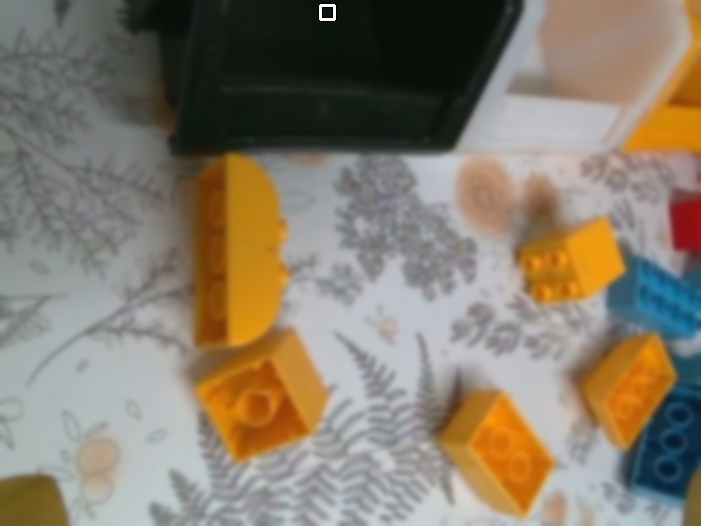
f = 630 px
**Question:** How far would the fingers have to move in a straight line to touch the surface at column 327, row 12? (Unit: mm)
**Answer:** 230

